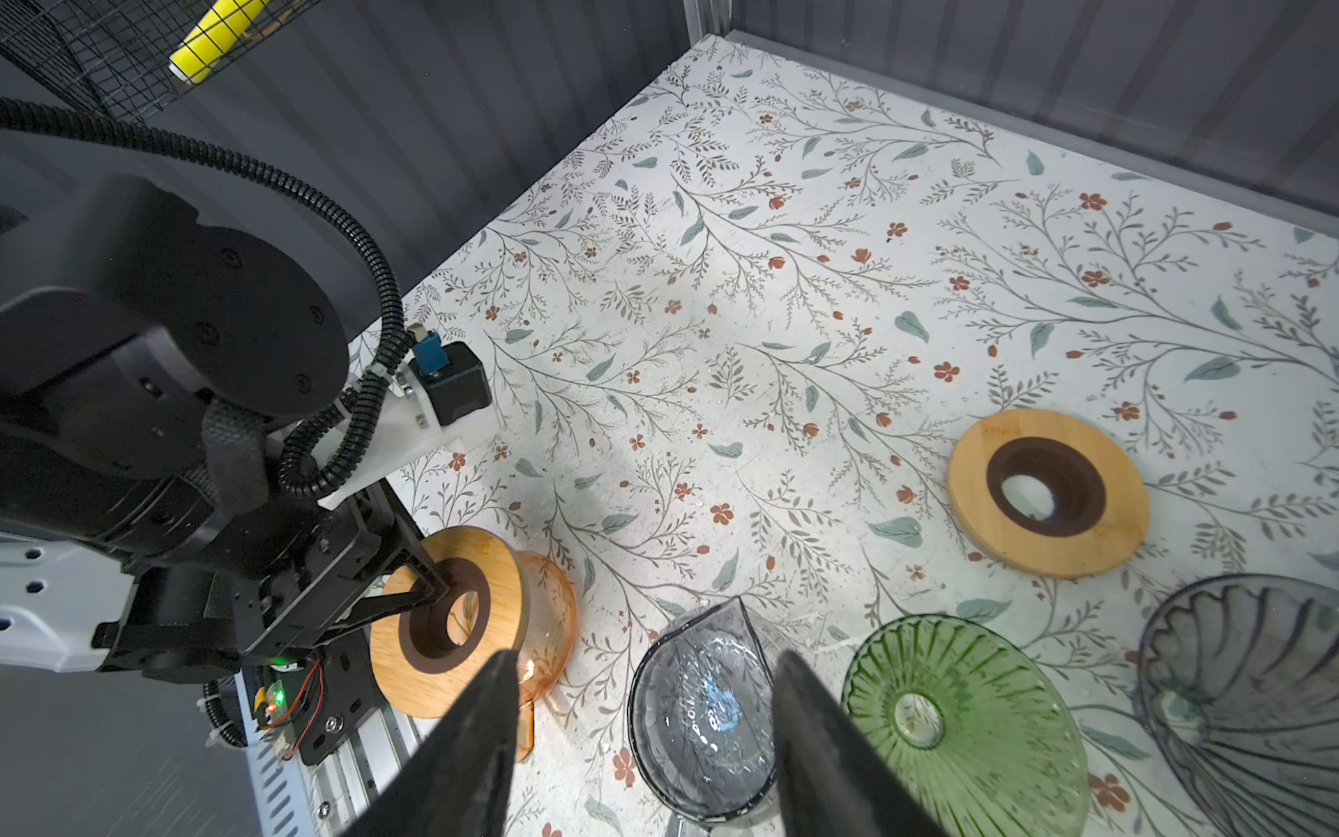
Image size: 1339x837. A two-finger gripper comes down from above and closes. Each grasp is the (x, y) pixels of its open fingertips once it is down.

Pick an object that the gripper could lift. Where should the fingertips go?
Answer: [[1017, 504], [1148, 475]]

